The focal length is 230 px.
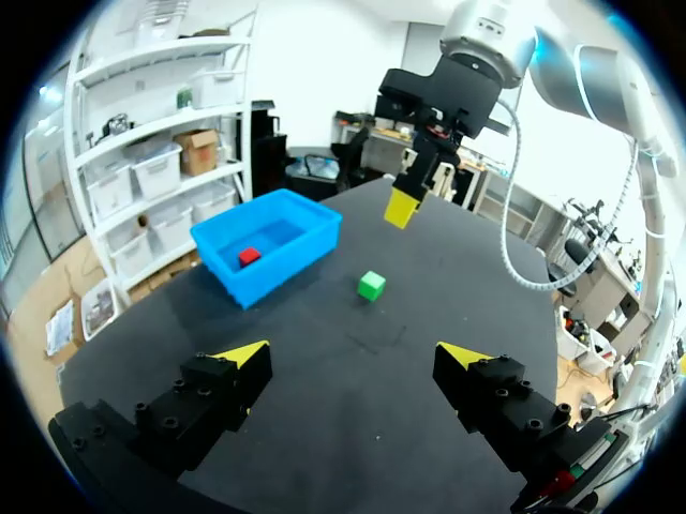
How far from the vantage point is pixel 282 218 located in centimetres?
49.0

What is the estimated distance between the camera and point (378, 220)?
56.4 cm

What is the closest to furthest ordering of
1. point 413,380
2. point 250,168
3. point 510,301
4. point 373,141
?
point 413,380 → point 510,301 → point 250,168 → point 373,141

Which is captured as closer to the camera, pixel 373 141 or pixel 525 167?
pixel 525 167

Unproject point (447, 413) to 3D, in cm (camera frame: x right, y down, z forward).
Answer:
(11.9, 19.2, 22.0)

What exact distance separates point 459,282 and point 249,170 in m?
1.463

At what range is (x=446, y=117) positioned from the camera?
0.154m

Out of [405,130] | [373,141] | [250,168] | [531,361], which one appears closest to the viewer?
[531,361]

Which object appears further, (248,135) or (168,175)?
(248,135)

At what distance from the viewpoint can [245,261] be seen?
334 millimetres

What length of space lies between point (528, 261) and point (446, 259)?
0.345 metres

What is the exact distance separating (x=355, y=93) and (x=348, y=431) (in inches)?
120.67

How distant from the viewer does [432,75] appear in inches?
5.65

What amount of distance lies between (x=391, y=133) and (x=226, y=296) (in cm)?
287.6

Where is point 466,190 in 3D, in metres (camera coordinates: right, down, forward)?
(1.215, -0.770, 2.110)

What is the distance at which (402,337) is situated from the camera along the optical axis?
30.7 centimetres

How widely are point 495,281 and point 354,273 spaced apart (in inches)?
13.05

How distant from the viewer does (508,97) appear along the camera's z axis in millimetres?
1935

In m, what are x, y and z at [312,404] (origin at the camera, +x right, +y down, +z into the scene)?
(-0.045, 0.160, 0.216)

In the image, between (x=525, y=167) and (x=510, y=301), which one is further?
(x=525, y=167)

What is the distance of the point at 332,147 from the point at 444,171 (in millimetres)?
1309

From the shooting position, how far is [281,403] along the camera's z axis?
0.688ft

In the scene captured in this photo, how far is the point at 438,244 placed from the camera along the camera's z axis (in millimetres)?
521
